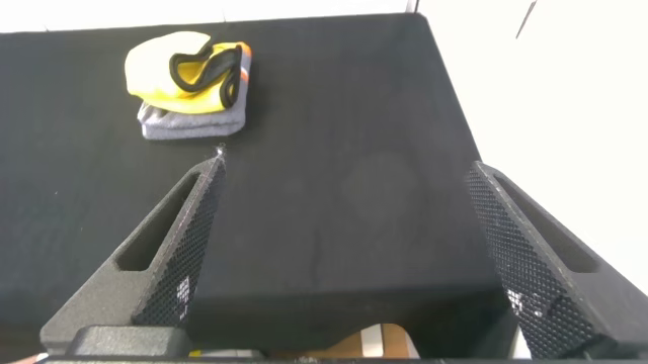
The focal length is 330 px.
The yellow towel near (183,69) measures 157 millimetres across.
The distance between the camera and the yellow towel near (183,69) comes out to 462 millimetres.
